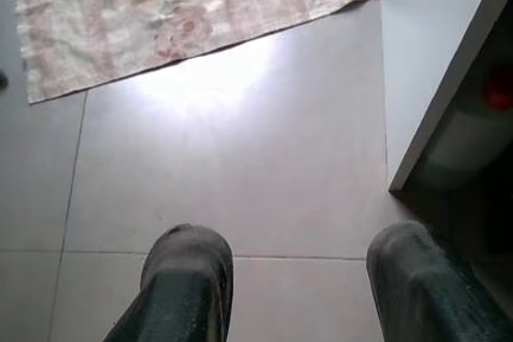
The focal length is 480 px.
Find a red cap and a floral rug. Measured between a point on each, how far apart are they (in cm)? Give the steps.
Red cap: pixel (507, 82), depth ≈ 46.0 cm
Floral rug: pixel (107, 13), depth ≈ 83.4 cm
Offset across the image ≈ 56.6 cm
Depth offset = 83.4 - 46.0 = 37.4 cm
Total distance = √(offset across the image² + depth offset²) = √(56.6² + 37.4²) = 67.8 cm
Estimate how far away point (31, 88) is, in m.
0.819
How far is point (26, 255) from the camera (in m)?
0.767
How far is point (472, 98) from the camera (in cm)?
47.4
